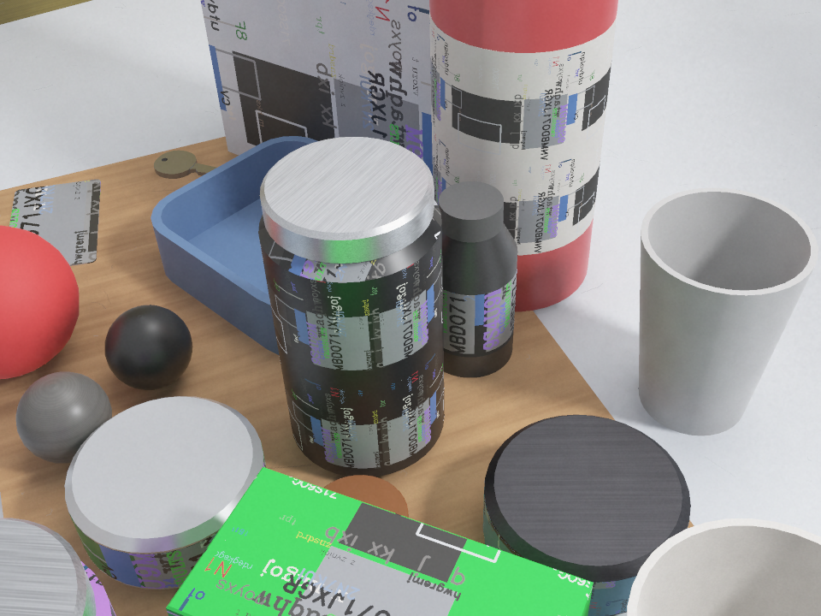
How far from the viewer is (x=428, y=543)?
0.350 metres

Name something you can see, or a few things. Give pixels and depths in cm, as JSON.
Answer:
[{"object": "can", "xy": [585, 501], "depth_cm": 40.9}]

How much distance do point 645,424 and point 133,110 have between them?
17.15 inches

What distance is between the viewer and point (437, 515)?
44.8 centimetres

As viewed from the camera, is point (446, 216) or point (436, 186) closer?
point (446, 216)

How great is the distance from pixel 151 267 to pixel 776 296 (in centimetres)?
34.8

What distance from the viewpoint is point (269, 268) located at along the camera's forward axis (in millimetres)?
396

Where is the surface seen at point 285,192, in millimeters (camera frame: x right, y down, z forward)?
(-49, -45, 388)

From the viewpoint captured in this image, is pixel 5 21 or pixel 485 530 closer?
pixel 485 530

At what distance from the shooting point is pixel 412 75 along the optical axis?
0.539m

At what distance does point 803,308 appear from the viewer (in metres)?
0.543

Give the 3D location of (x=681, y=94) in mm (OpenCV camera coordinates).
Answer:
(192, -151, 710)

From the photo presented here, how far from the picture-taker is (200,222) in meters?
0.596

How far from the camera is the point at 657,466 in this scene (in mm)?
421

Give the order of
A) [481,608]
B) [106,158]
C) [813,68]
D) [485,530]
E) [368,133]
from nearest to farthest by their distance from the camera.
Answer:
[481,608] → [485,530] → [368,133] → [106,158] → [813,68]

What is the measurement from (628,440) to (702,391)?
0.049 meters

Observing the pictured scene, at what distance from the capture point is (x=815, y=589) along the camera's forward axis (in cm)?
34.5

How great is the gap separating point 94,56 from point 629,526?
1.900 feet
